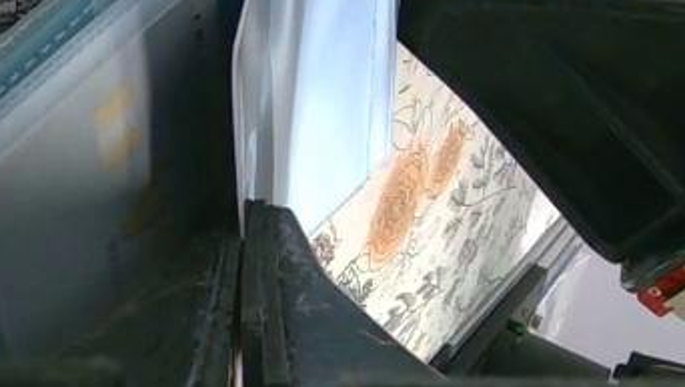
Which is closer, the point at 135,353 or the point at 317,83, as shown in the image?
the point at 135,353

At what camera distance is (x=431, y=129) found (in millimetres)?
291

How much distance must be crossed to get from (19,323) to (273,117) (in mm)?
72

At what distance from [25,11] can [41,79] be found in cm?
1.0

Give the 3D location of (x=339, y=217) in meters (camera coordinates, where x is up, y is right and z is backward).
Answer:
(-0.006, -0.002, -0.245)

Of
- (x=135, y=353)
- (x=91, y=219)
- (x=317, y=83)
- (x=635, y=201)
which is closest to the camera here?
(x=135, y=353)

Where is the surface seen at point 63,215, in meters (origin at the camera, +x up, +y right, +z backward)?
(-0.003, -0.040, -0.120)

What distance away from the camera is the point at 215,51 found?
14.7 cm

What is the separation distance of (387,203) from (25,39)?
179 millimetres

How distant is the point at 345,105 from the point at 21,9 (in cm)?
9.6

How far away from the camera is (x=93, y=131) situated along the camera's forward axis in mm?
122

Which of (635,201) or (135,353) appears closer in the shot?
(135,353)

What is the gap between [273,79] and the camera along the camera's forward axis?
0.166 meters

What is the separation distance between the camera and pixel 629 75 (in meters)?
0.186

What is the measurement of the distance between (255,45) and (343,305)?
0.236ft

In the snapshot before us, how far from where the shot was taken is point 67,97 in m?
0.114

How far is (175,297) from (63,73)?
0.036 metres

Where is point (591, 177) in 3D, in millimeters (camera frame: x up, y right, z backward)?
(4, 57, -205)

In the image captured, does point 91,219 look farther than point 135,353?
Yes

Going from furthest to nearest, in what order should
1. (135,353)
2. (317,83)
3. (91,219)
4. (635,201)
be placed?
1. (635,201)
2. (317,83)
3. (91,219)
4. (135,353)

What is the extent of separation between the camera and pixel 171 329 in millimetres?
88

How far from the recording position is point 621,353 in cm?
80.6

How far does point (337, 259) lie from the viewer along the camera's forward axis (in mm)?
255
